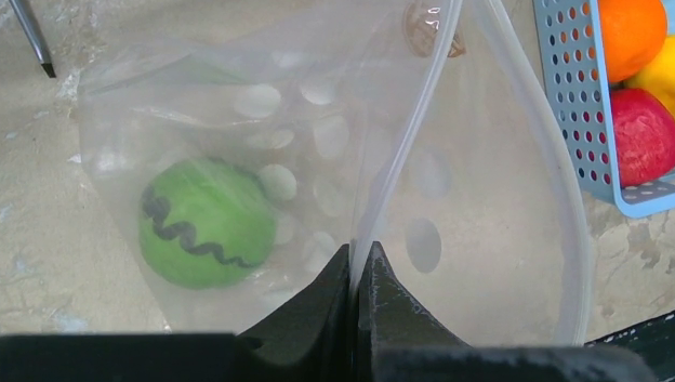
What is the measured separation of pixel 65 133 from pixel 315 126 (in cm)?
16.7

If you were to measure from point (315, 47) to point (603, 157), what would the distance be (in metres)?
0.223

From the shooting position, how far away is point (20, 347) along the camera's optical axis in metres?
0.036

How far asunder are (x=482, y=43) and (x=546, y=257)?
190 millimetres

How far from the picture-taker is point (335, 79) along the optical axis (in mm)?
343

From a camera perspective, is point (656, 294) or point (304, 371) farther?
point (656, 294)

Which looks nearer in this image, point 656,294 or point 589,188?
point 589,188

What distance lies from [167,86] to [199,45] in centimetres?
3.6

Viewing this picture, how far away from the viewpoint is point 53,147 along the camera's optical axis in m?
0.329

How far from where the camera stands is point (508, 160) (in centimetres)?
37.0

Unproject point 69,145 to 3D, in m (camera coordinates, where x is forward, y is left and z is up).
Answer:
(0.330, 0.179, 0.031)

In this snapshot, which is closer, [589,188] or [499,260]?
[589,188]

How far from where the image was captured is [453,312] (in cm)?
38.8

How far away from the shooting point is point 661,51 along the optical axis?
322 mm

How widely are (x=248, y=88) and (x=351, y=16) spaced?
3.59 inches

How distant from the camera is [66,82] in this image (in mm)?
324

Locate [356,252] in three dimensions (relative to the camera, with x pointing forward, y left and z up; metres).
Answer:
(0.135, -0.006, -0.018)

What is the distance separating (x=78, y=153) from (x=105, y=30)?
84 mm

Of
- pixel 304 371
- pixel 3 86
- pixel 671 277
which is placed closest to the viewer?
pixel 304 371

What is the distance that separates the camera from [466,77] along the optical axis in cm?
35.6

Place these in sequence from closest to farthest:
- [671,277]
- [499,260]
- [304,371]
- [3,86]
1. [304,371]
2. [3,86]
3. [499,260]
4. [671,277]

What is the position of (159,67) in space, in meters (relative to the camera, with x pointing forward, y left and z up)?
(0.329, 0.121, 0.085)

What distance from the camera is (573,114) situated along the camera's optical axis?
33.9cm
